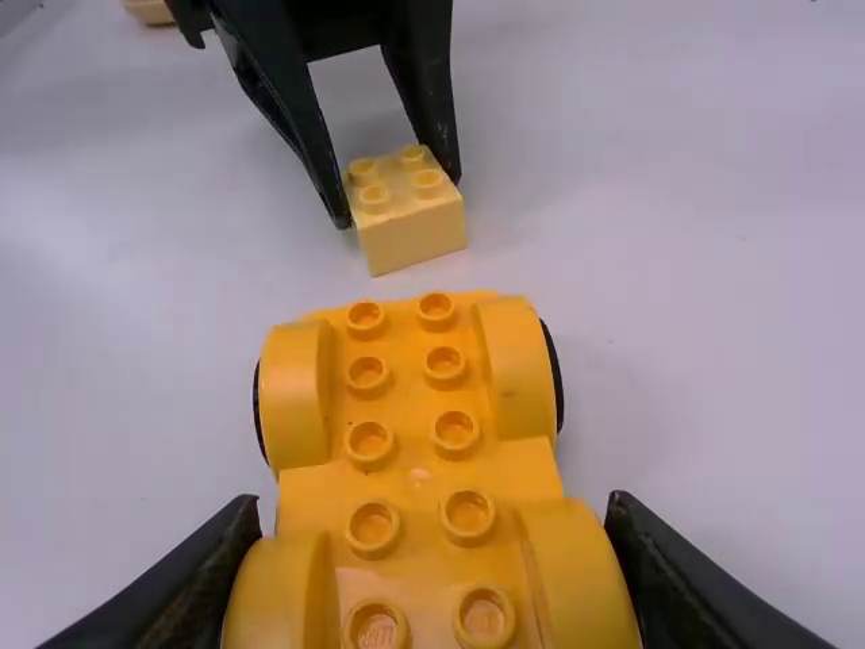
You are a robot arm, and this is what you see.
fingertips to the square yellow plastic block @ 407,203 along approach axis: 0.09 m
side offset the square yellow plastic block @ 407,203: 0.01 m to the left
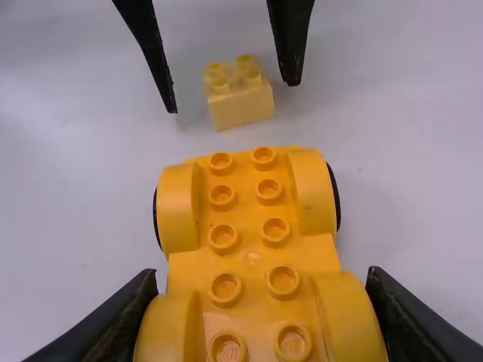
fingertips to the square yellow plastic block @ 239,90 along approach axis: 0.09 m
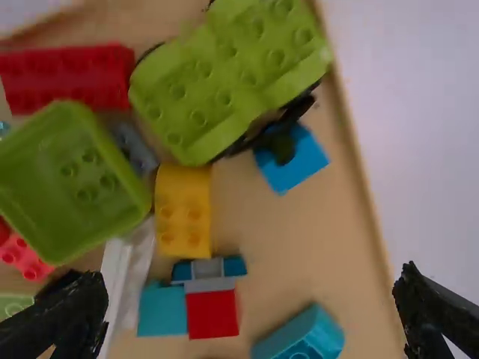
fingertips to the yellow block @ 182,187 along approach axis: 0.08 m
